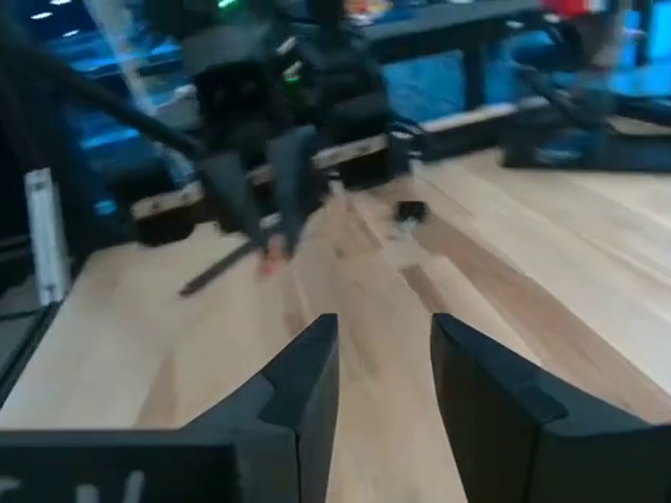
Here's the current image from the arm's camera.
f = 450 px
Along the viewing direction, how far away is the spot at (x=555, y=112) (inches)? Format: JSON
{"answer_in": 20.4}

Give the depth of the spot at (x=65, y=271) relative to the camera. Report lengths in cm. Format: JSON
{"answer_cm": 48.2}

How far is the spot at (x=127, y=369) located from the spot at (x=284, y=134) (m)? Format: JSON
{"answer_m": 0.210}

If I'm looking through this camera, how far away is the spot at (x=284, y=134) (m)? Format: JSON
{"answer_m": 0.288}

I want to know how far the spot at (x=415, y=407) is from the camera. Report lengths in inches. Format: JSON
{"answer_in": 10.2}

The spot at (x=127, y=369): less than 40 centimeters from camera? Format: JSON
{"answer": true}

